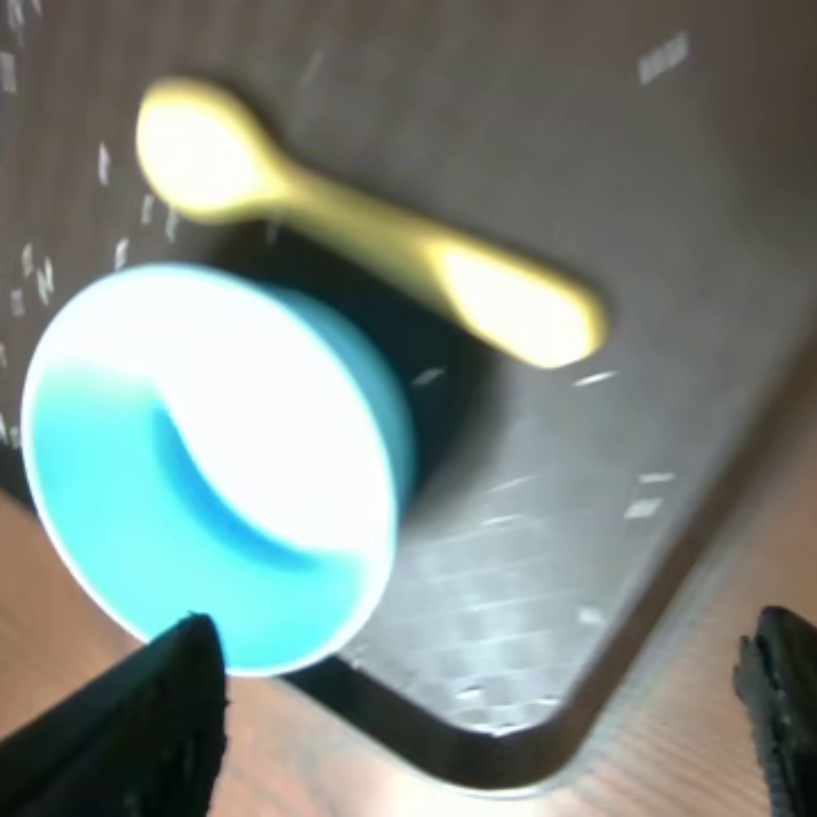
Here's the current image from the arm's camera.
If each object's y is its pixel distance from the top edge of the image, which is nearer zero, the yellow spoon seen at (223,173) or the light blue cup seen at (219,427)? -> the yellow spoon
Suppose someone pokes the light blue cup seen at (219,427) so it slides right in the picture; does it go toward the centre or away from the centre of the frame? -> toward the centre
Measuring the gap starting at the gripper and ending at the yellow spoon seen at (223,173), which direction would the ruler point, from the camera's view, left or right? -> left
